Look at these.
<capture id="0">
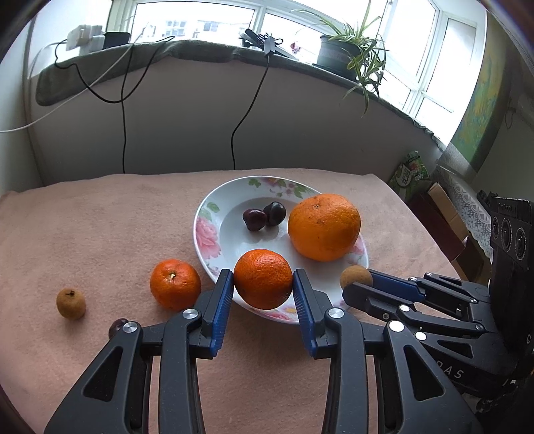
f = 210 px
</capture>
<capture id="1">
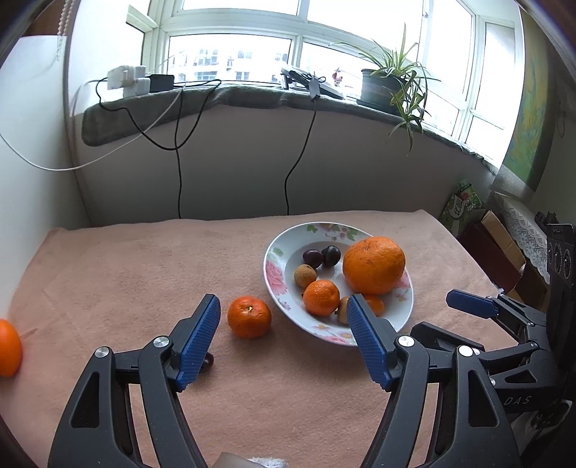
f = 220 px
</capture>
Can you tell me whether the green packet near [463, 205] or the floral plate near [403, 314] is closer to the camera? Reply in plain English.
The nearer one is the floral plate.

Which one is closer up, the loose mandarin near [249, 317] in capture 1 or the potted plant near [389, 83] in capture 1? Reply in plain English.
I'd say the loose mandarin.

